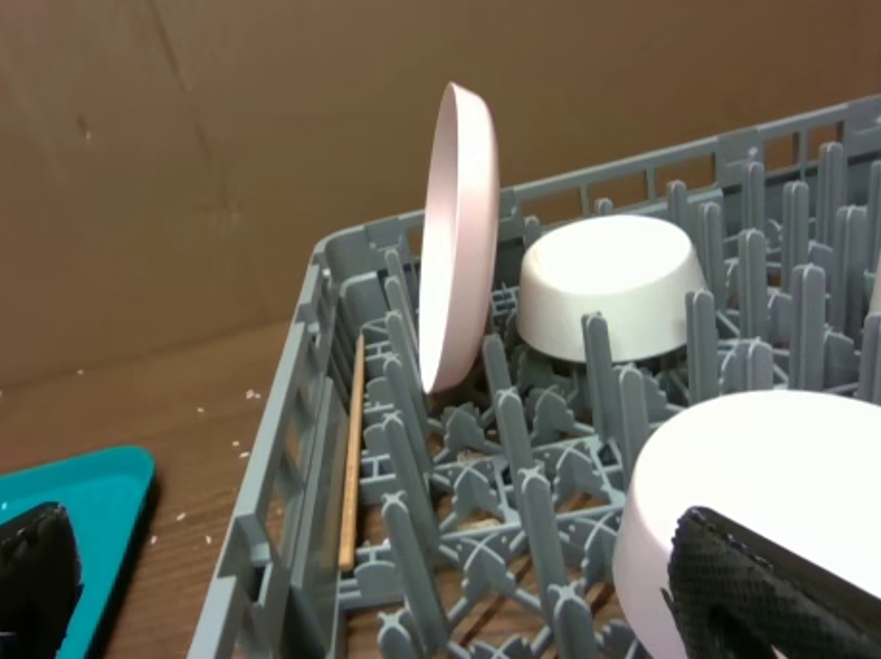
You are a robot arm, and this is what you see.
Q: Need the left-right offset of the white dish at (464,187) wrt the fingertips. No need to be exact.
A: 4 centimeters right
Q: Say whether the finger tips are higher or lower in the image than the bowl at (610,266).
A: lower
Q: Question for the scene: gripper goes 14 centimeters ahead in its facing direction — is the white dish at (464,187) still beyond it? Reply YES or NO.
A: YES
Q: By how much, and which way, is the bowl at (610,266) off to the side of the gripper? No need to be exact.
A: 14 centimeters right
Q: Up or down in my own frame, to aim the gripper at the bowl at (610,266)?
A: down
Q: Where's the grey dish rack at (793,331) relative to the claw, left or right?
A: right
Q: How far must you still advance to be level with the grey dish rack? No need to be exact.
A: 22 centimeters
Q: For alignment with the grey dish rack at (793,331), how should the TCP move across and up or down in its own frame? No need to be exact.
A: 22 centimeters right and 7 centimeters down
